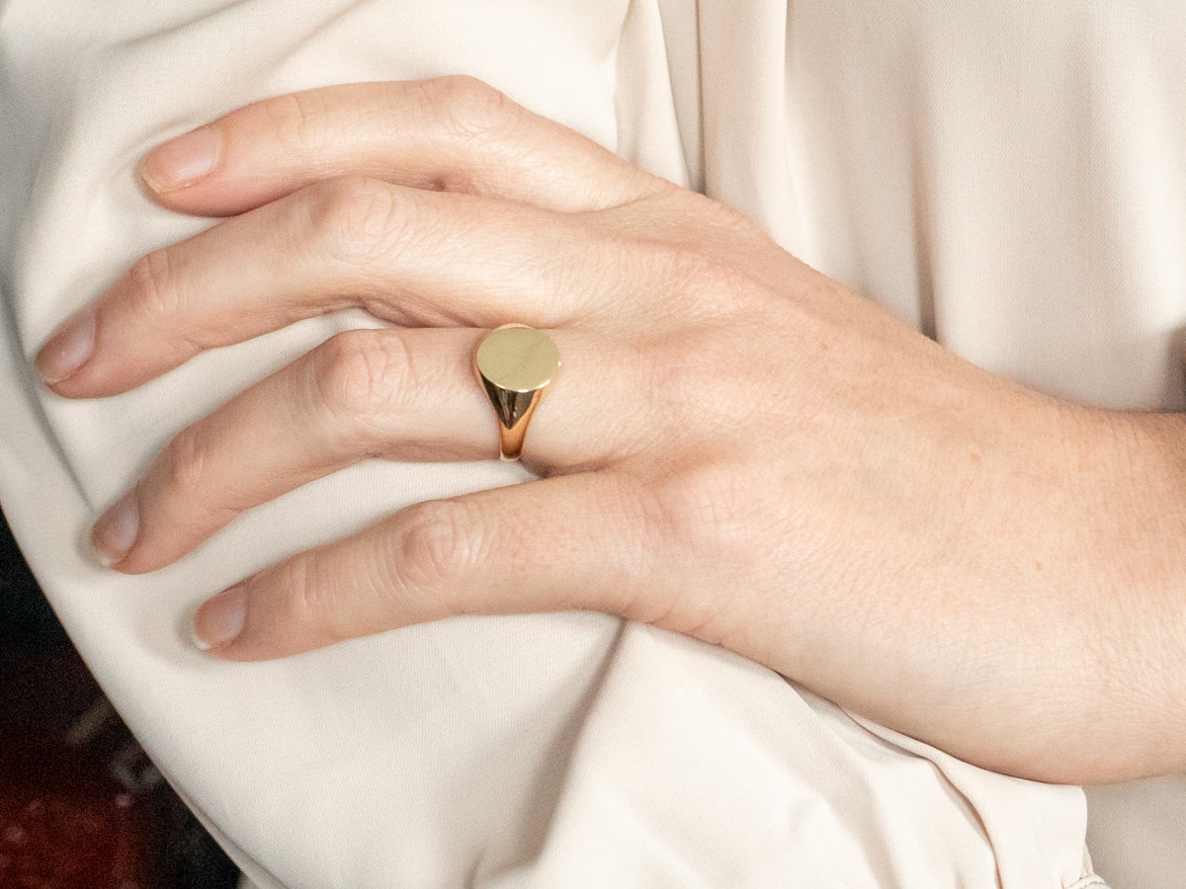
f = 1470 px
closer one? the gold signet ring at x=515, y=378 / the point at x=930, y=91 the gold signet ring at x=515, y=378
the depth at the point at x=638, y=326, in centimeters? roughly 22.2 cm
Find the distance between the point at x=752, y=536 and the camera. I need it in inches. roughly 8.3 in
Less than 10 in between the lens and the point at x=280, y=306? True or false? true
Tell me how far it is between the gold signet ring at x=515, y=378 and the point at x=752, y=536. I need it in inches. roughly 1.6 in
